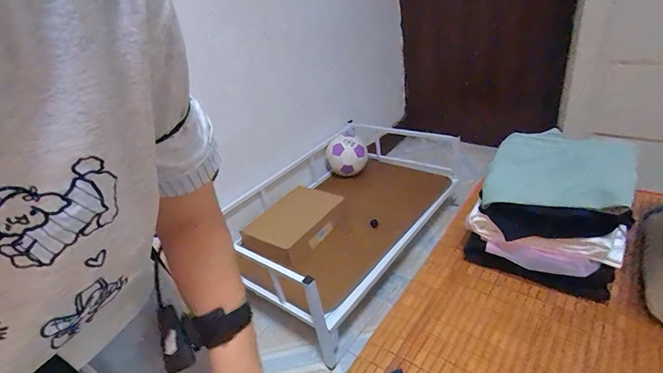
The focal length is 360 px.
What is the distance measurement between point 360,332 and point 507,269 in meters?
0.681

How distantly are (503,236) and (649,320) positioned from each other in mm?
249

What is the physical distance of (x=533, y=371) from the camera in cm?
53.8

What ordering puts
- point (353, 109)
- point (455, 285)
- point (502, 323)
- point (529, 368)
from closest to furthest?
1. point (529, 368)
2. point (502, 323)
3. point (455, 285)
4. point (353, 109)

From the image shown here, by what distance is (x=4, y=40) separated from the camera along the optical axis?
16.8 cm

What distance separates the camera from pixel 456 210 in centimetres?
171.6

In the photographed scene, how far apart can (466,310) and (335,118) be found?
1.425 metres

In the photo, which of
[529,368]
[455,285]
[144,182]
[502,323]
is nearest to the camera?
[144,182]

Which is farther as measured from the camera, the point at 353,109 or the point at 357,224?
the point at 353,109

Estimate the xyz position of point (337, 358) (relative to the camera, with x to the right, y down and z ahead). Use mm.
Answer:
(19, 551, 1162)

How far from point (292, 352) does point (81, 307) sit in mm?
999

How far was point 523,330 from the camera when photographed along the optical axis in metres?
0.590

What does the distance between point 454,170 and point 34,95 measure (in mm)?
1824

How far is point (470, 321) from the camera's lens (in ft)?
2.039

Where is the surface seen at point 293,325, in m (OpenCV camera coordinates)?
(-0.126, 0.459, 1.195)

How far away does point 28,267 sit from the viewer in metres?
0.220

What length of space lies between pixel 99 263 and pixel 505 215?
2.071 feet

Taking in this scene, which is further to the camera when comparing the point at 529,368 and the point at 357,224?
the point at 357,224

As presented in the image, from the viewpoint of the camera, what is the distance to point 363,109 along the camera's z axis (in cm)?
192.6

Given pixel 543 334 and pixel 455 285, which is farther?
pixel 455 285

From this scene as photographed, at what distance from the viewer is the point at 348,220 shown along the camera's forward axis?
5.415 ft

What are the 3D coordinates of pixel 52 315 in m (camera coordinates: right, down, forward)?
(-0.186, 0.086, 0.241)

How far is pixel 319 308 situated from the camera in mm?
1026
